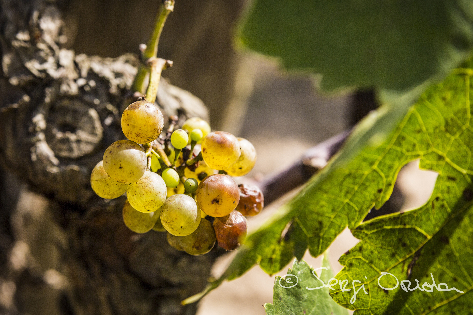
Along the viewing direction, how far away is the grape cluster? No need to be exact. About 6 inches.
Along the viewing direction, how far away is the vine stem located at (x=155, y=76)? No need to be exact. About 6 inches.
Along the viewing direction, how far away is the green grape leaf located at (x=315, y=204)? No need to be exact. About 5 inches.
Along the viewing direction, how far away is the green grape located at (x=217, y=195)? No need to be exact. About 5 inches.
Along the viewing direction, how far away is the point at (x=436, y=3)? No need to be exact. About 4 inches.
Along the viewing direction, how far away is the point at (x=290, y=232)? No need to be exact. About 5 inches.
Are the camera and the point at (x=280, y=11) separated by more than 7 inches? No.
